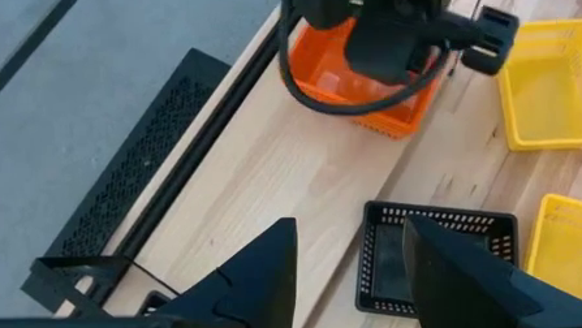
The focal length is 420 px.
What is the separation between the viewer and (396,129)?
1.516 feet

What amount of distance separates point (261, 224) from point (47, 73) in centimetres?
164.4

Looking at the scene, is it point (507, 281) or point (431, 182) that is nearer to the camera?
point (507, 281)

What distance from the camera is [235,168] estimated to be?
19.57 inches

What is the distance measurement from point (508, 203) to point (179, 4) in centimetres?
162.2

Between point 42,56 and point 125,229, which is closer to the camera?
point 125,229

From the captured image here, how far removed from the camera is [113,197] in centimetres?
86.4

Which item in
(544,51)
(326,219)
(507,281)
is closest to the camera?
(507,281)

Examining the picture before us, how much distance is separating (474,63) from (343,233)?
0.716 ft

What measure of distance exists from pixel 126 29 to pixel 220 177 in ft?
4.91

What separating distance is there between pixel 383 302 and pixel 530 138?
0.27 meters

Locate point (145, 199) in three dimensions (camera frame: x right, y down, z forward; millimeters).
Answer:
(-180, 44, 530)

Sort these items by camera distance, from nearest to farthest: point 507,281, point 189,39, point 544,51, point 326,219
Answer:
1. point 507,281
2. point 326,219
3. point 544,51
4. point 189,39

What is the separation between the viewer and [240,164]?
497 mm

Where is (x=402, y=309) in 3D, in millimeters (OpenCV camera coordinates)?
(119, 154, 441)

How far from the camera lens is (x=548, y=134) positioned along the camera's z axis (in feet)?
1.62

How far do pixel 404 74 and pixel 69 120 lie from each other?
1627 millimetres

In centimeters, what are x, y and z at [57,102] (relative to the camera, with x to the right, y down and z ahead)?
(-91.3, -24.3, 168.5)

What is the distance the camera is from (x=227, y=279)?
0.236 ft

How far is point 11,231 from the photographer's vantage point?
1534 millimetres

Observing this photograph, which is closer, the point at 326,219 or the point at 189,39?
the point at 326,219

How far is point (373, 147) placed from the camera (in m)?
0.48

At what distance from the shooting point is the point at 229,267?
0.08 metres
